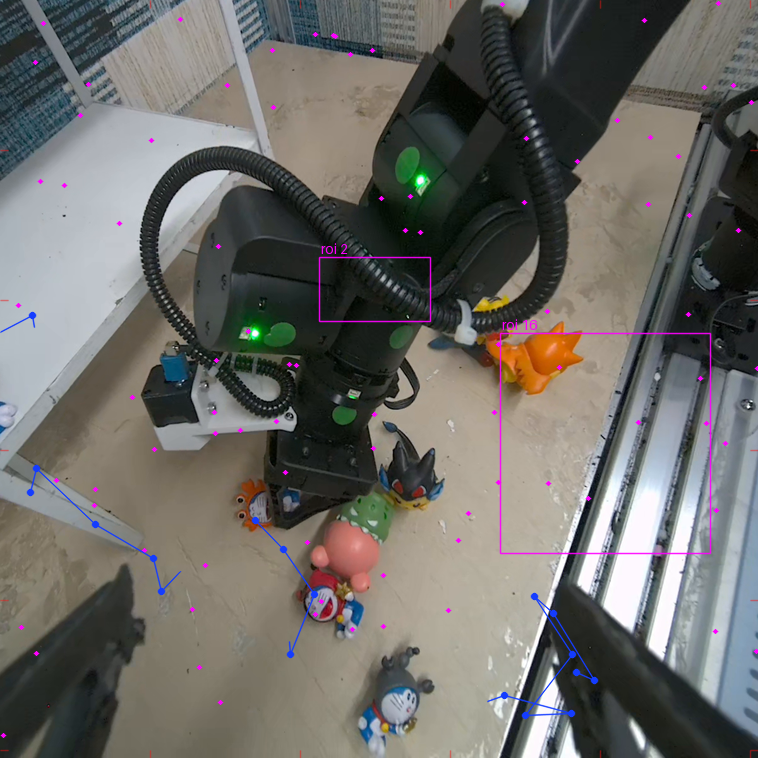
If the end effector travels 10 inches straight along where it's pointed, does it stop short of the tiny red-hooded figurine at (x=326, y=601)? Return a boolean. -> false
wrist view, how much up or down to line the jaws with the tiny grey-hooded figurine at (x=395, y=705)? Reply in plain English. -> Moving 7.9 inches down aligns it.
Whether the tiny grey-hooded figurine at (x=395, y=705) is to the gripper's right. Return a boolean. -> true
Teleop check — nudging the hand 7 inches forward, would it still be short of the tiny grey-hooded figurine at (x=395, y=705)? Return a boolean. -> false
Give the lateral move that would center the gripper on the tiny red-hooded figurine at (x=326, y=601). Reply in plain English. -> Maybe 0.4 inches to the left.
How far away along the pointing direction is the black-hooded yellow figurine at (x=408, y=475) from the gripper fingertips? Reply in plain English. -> 6.8 inches in the pointing direction.
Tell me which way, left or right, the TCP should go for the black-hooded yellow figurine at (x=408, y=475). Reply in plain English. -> I'm going with right.
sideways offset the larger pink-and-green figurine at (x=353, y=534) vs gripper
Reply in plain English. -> 0.4 inches to the right, roughly.
